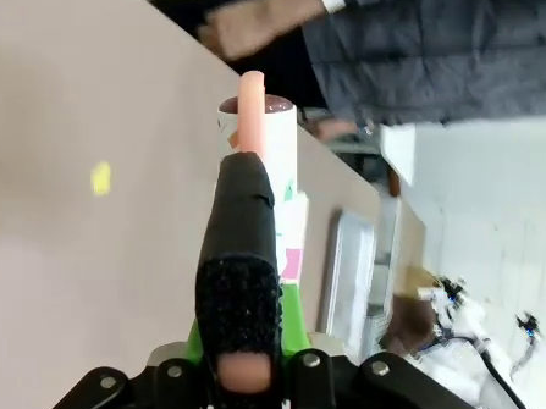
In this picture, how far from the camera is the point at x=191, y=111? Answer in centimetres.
47.0 cm

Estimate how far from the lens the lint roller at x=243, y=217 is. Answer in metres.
0.115 m

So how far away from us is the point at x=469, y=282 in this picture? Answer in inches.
146.2 in

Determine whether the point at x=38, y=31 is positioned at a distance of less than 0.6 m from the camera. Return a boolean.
True

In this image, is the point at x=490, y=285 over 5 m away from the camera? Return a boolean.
False

